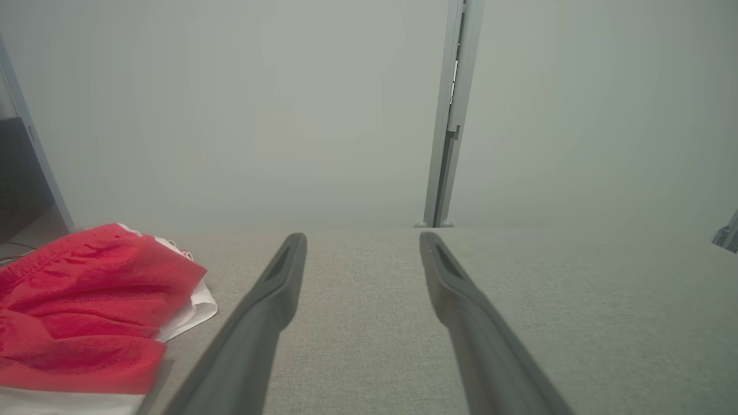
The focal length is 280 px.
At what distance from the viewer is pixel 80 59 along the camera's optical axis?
1.832 feet

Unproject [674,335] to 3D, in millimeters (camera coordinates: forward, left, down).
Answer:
(262, -300, 130)

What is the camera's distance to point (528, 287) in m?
0.327

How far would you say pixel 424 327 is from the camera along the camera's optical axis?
0.883 feet

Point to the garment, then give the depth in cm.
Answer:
(86,311), 19.3 cm

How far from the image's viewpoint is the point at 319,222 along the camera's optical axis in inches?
29.63

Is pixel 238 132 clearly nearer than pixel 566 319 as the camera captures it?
No

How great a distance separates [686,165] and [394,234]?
0.919 metres

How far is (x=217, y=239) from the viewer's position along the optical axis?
43.3cm

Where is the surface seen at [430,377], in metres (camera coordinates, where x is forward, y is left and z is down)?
(0.224, -0.050, 0.138)

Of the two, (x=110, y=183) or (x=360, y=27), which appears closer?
(x=360, y=27)

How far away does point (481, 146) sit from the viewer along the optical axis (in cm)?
70.9

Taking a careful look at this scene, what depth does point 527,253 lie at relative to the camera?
40.3 cm

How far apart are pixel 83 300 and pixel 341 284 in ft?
0.715

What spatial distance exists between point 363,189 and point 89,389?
1.981 feet

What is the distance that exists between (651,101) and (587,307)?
71.5 centimetres

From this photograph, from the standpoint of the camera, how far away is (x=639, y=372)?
22.7cm

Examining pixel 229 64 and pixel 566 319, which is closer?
pixel 566 319
